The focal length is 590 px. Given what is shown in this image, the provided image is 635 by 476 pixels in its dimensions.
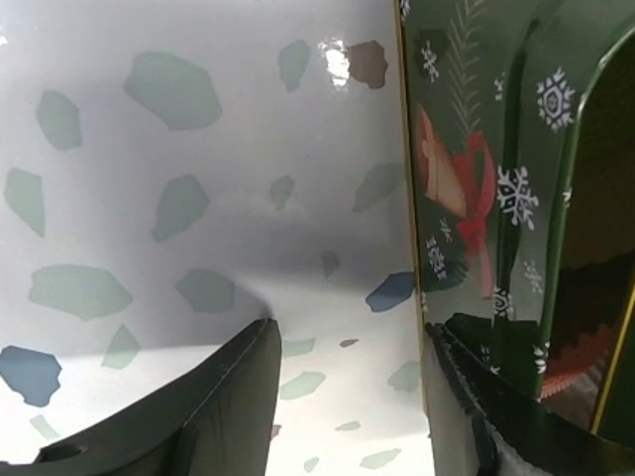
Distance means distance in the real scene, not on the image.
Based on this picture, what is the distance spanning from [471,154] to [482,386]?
3.9 centimetres

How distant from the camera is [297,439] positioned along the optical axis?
0.188m

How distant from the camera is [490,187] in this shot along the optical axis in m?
0.089

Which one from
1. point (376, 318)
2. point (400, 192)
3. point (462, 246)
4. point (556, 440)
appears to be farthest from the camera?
point (376, 318)

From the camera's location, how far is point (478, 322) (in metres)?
0.113

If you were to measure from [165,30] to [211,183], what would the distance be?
3.2 cm

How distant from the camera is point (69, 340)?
138mm

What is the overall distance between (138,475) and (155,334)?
8.4cm

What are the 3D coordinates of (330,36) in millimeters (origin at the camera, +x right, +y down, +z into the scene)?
(2, -37, 108)

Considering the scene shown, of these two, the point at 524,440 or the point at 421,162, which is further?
the point at 421,162

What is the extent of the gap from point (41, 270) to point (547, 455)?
0.337 feet

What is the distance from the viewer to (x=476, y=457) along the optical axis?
72mm

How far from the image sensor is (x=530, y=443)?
0.072 meters

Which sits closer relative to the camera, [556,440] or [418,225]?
[556,440]

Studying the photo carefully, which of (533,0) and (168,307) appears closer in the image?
(533,0)

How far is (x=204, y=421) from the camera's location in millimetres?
87

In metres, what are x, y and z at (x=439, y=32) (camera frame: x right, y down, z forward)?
(0.020, -0.033, 0.093)

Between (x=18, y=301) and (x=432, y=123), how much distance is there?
92mm

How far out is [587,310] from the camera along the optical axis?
0.087 meters

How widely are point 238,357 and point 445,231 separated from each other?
0.048 meters

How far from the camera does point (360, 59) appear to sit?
112 millimetres

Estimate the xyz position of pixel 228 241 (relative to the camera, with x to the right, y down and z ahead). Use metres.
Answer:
(-0.019, 0.001, 0.132)

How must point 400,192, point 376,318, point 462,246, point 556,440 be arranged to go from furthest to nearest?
point 376,318
point 400,192
point 462,246
point 556,440
